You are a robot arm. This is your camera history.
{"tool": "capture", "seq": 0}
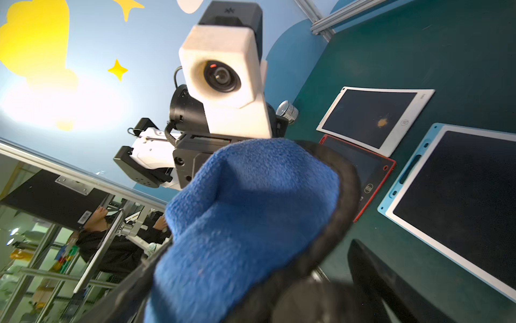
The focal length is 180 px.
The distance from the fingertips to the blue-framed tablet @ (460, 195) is 35.3 cm.
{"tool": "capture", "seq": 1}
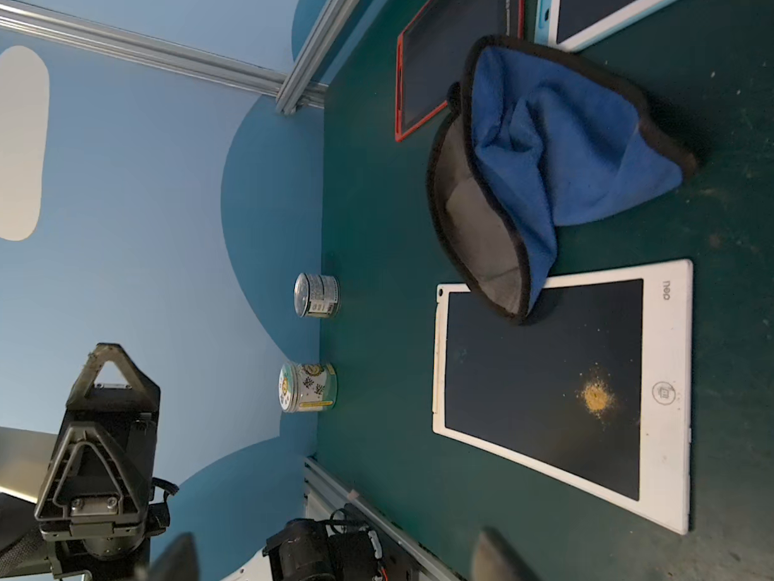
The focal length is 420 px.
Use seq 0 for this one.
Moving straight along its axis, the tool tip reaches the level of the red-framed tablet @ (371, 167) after 28.4 cm.
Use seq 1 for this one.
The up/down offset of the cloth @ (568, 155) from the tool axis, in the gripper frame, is 4.8 cm up.
